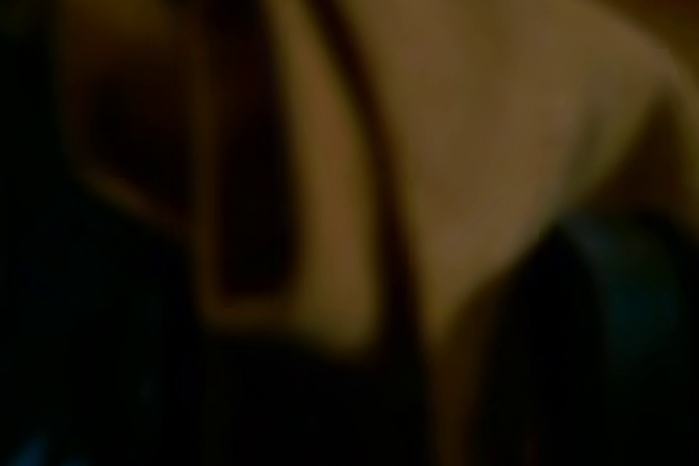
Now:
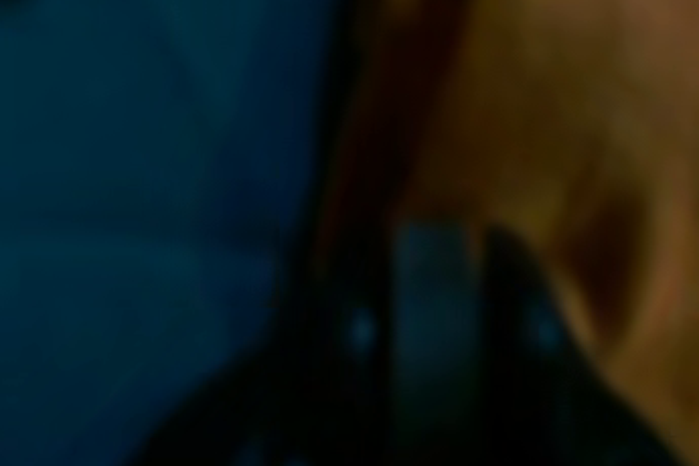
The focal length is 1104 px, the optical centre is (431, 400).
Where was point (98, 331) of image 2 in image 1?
out of view
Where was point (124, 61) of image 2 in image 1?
out of view
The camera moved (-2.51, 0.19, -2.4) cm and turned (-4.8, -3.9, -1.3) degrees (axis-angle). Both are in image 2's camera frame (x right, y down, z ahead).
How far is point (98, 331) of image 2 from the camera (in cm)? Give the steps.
Match in image 1: out of view, so can't triangulate
Estimated depth ≈ 12.5 cm
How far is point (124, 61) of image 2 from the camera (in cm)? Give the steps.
Match in image 1: out of view, so can't triangulate
Estimated depth ≈ 12.4 cm
